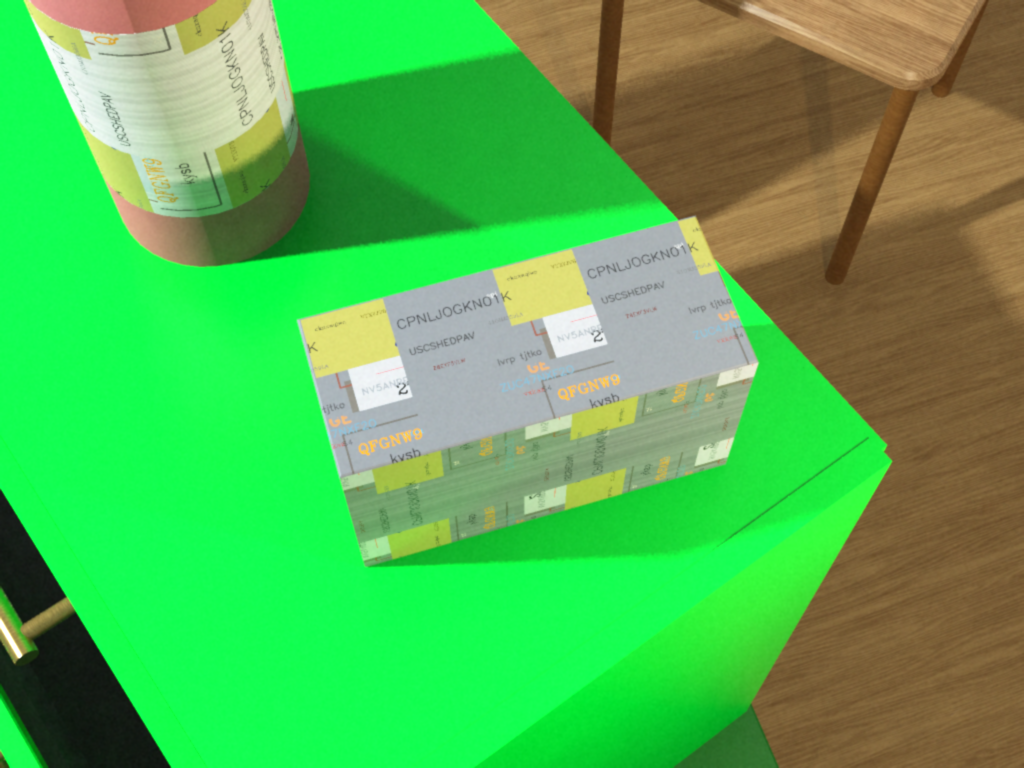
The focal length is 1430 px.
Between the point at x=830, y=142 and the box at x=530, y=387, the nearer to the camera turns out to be the box at x=530, y=387.
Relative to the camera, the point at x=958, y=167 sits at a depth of 210.1 cm.
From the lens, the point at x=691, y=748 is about 93.7 cm away.
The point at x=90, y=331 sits 62.2 cm from the camera.
